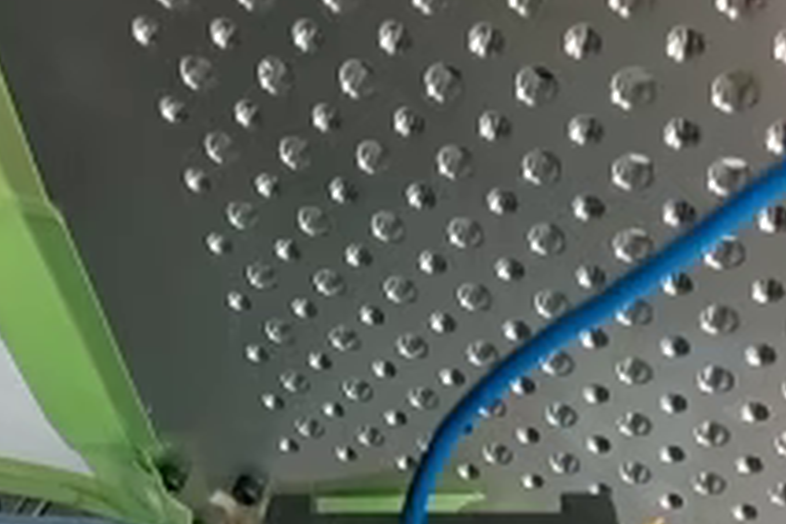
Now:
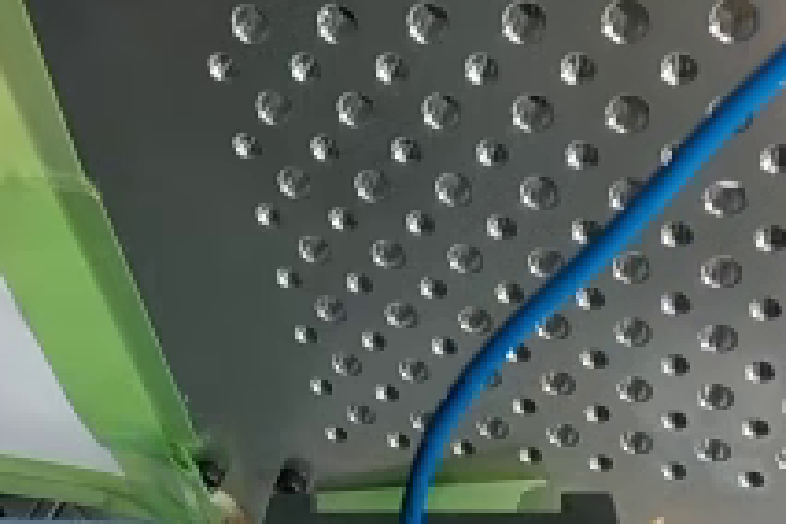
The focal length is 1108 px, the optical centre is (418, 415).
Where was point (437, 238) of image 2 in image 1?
[374, 270]
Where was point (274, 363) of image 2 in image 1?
[228, 379]
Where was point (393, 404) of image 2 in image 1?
[339, 419]
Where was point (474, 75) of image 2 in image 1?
[402, 126]
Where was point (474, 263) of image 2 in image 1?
[409, 294]
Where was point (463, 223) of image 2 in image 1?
[397, 257]
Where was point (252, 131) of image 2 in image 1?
[206, 167]
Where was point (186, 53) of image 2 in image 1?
[139, 95]
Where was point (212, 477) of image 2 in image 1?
[173, 481]
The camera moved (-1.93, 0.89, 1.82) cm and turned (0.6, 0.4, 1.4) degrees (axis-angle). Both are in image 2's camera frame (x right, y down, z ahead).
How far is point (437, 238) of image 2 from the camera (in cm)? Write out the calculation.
Same point in image 1: (374, 270)
Lens distortion: small
Without the rotation = (374, 270) rotated by (-0.6, -0.4, -1.4) degrees = (363, 283)
Parallax in x = 363 − 437 = -74 px
Pixels from centre = 363 − 418 = -55 px
Depth = (focal length × move right − pixels from centre × move ahead) ÷ parallax = (1108 × (-1.93) − (-55) × 1.82) ÷ (-74) = (-2138.44 − (-100.1)) ÷ (-74) = -2038.34 ÷ (-74) = 27.5 cm
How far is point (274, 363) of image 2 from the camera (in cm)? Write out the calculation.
Same point in image 1: (228, 379)
Lens distortion: small
Without the rotation = (228, 379) rotated by (-0.6, -0.4, -1.4) degrees = (219, 395)
Parallax in x = 219 − 274 = -55 px
Pixels from centre = 219 − 418 = -199 px
Depth = (focal length × move right − pixels from centre × move ahead) ÷ parallax = (1108 × (-1.93) − (-199) × 1.82) ÷ (-55) = (-2138.44 − (-362.18)) ÷ (-55) = -1776.26 ÷ (-55) = 32.3 cm
